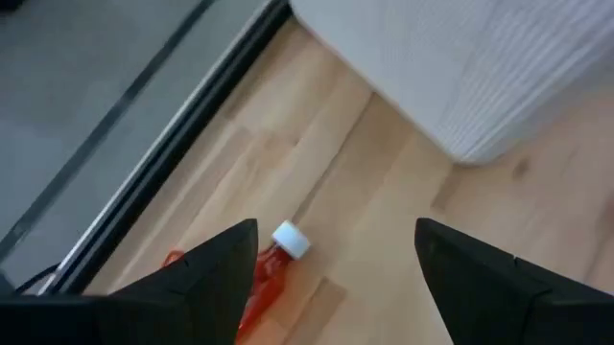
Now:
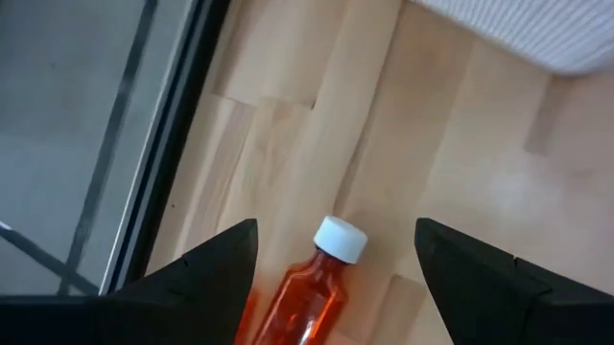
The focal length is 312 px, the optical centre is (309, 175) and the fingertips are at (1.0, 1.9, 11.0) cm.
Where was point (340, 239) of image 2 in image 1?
[292, 238]
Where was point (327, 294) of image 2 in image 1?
[272, 279]
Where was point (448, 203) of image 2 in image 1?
[374, 233]
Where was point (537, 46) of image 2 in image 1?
[447, 141]
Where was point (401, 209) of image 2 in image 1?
[339, 230]
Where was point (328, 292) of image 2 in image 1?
[273, 278]
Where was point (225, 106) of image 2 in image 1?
[231, 128]
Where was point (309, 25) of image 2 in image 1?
[308, 90]
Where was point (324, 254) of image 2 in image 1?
[277, 247]
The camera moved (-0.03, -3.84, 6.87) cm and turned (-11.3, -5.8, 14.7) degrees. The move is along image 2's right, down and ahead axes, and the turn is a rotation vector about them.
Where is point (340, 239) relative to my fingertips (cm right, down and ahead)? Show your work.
In image 1: (292, 238)
Lens distortion: small
Corrected for the turn = (292, 238) rotated by (11.3, 5.8, -14.7) degrees = (332, 174)
Disparity in y = 174 - 239 = -65 px
Pixels from centre = 174 - 175 = -1 px
Depth = (focal length · move down - pixels from centre · move ahead) / disparity = (312 · (-3.84) - (-1) · 6.87) / (-65) = (-1198.08 - (-6.87)) / (-65) = -1191.21 / (-65) = 18.3 cm
Right of the camera = (x - centre x) · depth / focal length = (340 - 309) · 18.3 / 312 = 1.8 cm
Down from the camera = (y - centre y) · depth / focal length = (239 - 175) · 18.3 / 312 = 3.8 cm
Offset = (right, down, depth) - fingertips = (1.8, 3.8, 18.3) - (1.0, 1.9, 11.0) = (0.8, 1.9, 7.3) cm
Between the fingers? no
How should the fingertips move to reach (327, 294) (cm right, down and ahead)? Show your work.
In image 1: (272, 279)
Lens distortion: small
Corrected for the turn = (272, 279) rotated by (11.3, 5.8, -14.7) degrees = (323, 216)
Disparity in y = 216 - 294 = -78 px
Pixels from centre = 216 - 175 = 41 px
Depth = (focal length · move down - pixels from centre · move ahead) / disparity = (312 · (-3.84) - 41 · 6.87) / (-78) = (-1198.08 - 281.67) / (-78) = -1479.75 / (-78) = 19.0 cm
Right of the camera = (x - centre x) · depth / focal length = (327 - 309) · 19.0 / 312 = 1.1 cm
Down from the camera = (y - centre y) · depth / focal length = (294 - 175) · 19.0 / 312 = 7.2 cm
Offset = (right, down, depth) - fingertips = (1.1, 7.2, 19.0) - (1.0, 1.9, 11.0) = (0.1, 5.3, 8.0) cm
Between the fingers? no
